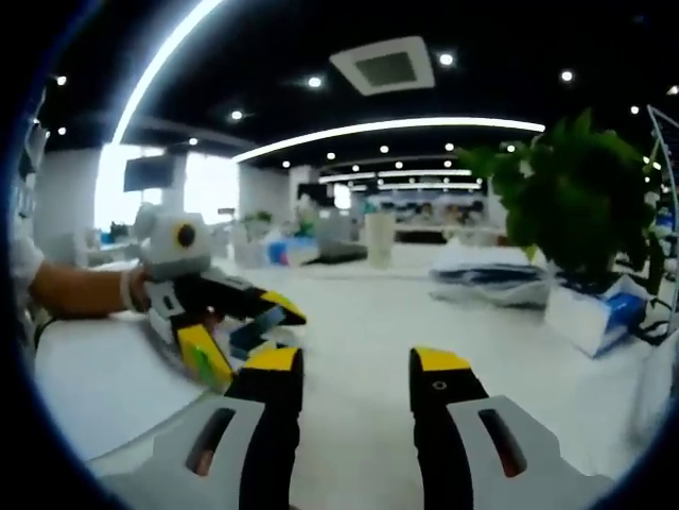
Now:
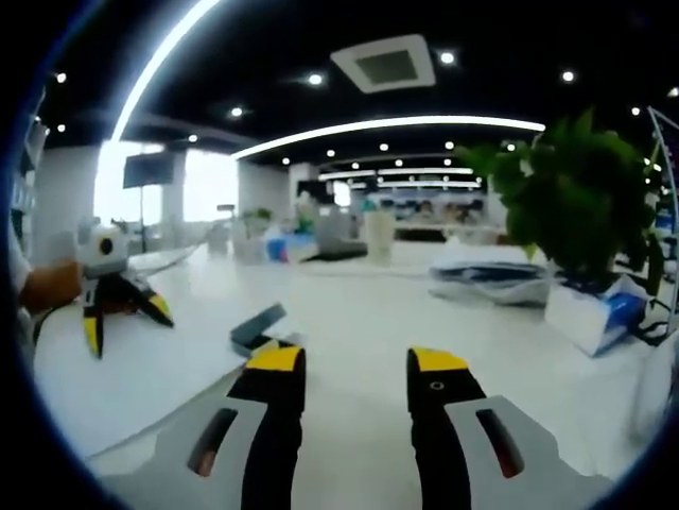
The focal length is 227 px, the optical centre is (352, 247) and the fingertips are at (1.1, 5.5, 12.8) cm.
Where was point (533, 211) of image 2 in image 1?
[532, 212]
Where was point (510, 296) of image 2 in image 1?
[511, 298]
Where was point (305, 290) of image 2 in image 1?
[306, 293]
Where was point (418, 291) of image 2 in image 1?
[418, 294]
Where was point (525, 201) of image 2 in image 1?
[525, 202]
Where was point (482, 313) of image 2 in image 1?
[483, 315]
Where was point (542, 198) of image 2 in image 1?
[541, 199]
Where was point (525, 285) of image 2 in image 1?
[526, 286]
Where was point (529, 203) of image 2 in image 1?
[529, 204]
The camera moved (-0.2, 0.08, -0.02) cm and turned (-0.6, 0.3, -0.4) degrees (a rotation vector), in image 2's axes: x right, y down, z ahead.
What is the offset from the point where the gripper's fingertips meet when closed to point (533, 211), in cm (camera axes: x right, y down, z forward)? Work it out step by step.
In image 1: (532, 212)
Lens distortion: too large to triangulate
Depth by eye ≈ 20.8 cm
Right of the camera ≈ 22.1 cm
Down from the camera ≈ -4.3 cm
Offset = (right, down, depth) − fingertips = (22.1, -4.3, 20.8) − (1.1, 5.5, 12.8) = (21.0, -9.8, 8.0) cm
Between the fingers? no
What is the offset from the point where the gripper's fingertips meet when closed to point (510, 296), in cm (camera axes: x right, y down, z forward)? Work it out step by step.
In image 1: (511, 298)
Lens distortion: too large to triangulate
Depth by eye ≈ 23.9 cm
Right of the camera ≈ 20.9 cm
Down from the camera ≈ 6.6 cm
Offset = (right, down, depth) − fingertips = (20.9, 6.6, 23.9) − (1.1, 5.5, 12.8) = (19.8, 1.1, 11.1) cm
Between the fingers? no
